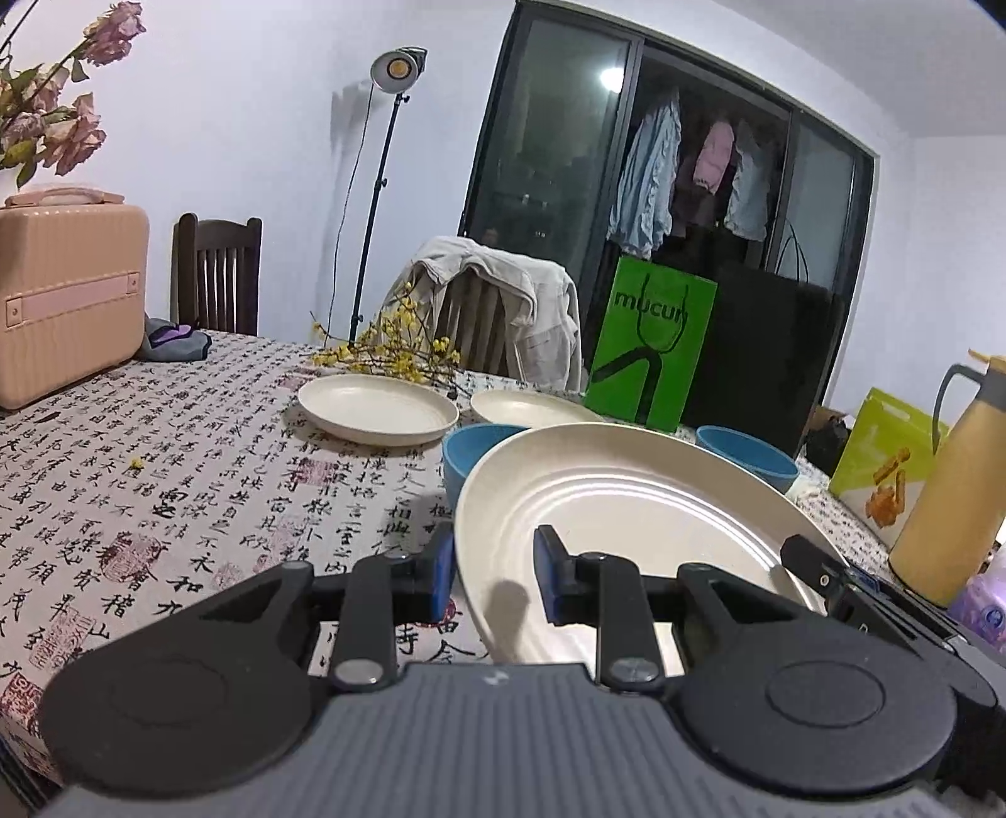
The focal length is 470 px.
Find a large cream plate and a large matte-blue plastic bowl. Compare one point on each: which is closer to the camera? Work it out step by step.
Large cream plate: at (532, 410), depth: about 72.7 cm
Large matte-blue plastic bowl: at (759, 455), depth: about 59.4 cm
Depths: 59.4 < 72.7
Closer to the camera: large matte-blue plastic bowl
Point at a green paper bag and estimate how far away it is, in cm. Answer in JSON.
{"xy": [654, 324], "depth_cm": 75.8}
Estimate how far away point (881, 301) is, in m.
2.22
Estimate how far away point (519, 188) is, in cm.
212.1
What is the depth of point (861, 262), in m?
2.20
